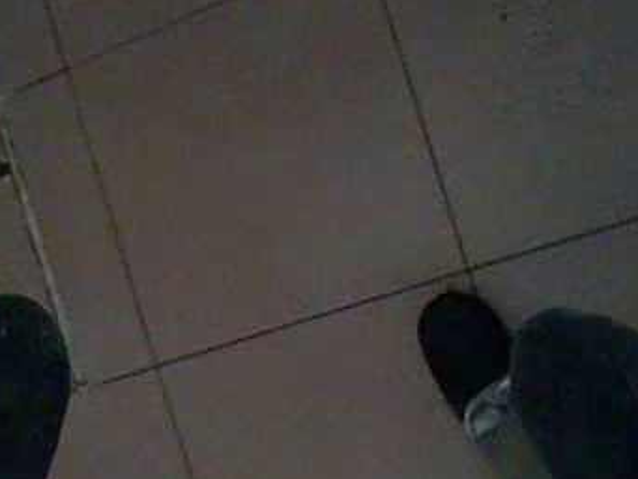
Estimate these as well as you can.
Input: Distance from the spot at pixel (210, 107) to the spot at pixel (362, 478)?
A. 0.356 m
B. 3.102 m
C. 0.732 m
D. 1.507 m
Output: A
Input: Are the camera and the spot at pixel (210, 107) separated by more than 0.3 m?
A. Yes
B. No
Output: A
Input: Give me the direct distance from the spot at pixel (515, 51) to the spot at pixel (543, 203).
A. 0.193 m
B. 0.298 m
C. 0.125 m
Output: C
